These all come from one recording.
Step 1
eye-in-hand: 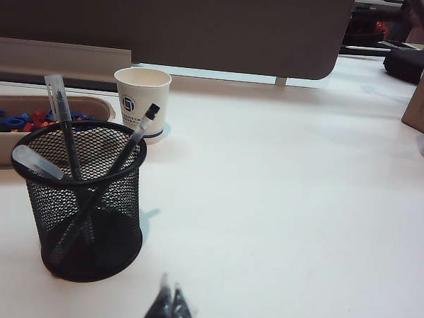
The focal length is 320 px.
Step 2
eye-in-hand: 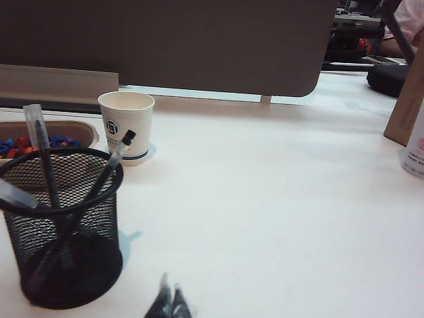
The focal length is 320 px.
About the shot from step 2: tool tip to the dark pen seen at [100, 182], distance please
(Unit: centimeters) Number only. 16.7
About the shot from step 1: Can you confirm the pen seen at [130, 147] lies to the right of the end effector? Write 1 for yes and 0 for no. 0
